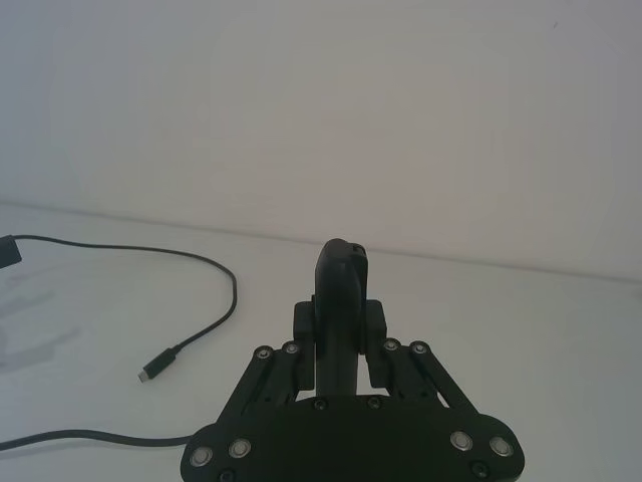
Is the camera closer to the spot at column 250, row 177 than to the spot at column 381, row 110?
no
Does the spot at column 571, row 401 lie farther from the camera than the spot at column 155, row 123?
no
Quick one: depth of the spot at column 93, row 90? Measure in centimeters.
~56.2 cm
